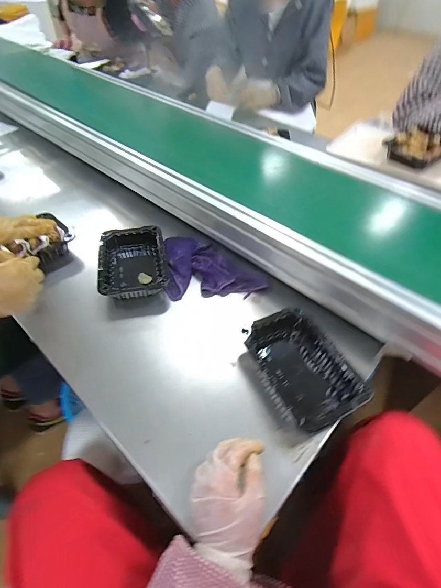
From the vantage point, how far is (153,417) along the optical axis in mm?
464

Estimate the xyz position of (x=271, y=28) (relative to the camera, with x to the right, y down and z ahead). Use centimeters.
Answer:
(18.0, -93.7, 116.3)

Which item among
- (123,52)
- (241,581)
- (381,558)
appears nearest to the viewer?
(241,581)

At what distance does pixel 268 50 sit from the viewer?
1203mm

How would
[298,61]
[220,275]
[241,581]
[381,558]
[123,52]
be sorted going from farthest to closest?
[123,52], [298,61], [220,275], [381,558], [241,581]

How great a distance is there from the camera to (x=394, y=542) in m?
0.37

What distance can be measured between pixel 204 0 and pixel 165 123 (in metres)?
0.47

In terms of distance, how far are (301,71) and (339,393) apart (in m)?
1.17

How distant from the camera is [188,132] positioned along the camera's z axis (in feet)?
4.90

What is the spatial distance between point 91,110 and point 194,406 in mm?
1536

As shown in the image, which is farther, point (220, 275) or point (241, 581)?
point (220, 275)

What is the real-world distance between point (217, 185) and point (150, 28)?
682mm

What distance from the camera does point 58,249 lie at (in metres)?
0.64

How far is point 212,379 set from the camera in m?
0.51

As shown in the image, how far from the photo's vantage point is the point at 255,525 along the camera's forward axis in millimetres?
337

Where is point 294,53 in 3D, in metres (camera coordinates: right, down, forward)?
(0.259, -0.846, 1.161)

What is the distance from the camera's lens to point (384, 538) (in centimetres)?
38.1

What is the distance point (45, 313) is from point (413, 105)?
1126mm

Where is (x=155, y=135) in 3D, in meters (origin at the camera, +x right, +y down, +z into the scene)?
(-0.315, -0.764, 1.592)

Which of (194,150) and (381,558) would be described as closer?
(381,558)

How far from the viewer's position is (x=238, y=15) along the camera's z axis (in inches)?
47.71

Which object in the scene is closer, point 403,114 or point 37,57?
point 403,114

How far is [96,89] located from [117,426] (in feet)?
4.97
